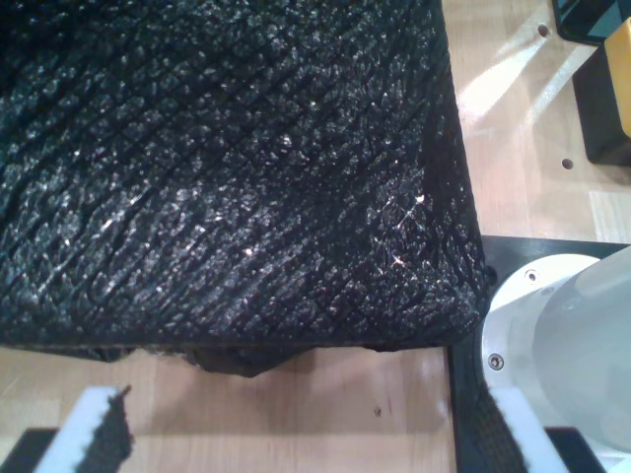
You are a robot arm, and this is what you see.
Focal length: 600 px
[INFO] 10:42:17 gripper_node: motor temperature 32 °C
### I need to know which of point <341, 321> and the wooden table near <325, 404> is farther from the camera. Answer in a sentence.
It would be the wooden table near <325, 404>.

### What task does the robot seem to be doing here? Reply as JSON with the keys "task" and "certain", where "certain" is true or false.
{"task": "handling or approaching a piece of textured fabric-like material on a table", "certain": false}

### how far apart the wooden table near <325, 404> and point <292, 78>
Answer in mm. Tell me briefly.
Looks like 160 millimeters.

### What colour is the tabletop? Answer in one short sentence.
The tabletop is a light wood colour.

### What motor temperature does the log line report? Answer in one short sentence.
The log line reports a motor temperature of 32 °C.

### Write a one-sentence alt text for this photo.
A shiny, dark textured sheet of material lies above a wooden surface beside a round white base, with gripper fingers at the bottom edge.

